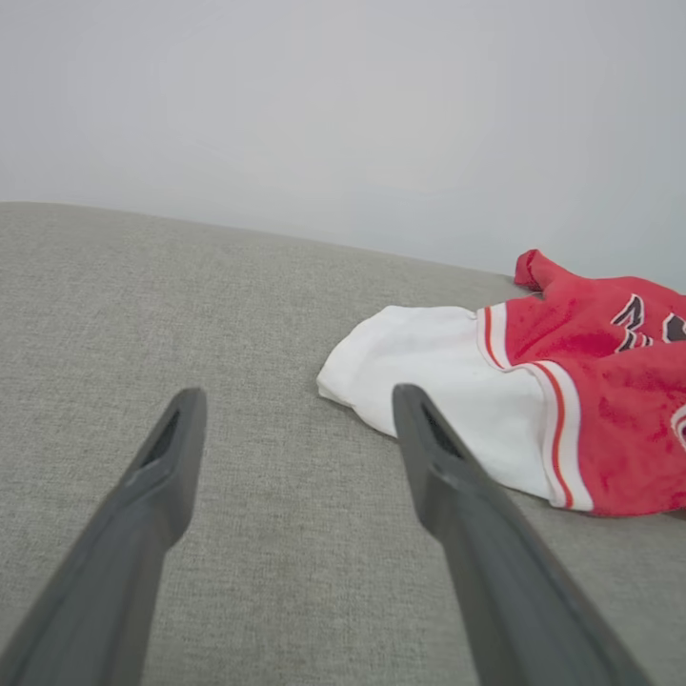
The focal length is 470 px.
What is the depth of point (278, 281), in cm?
34.2
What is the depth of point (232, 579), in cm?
17.5
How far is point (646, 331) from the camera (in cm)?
30.4
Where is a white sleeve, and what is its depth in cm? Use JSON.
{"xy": [413, 346], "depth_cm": 26.8}
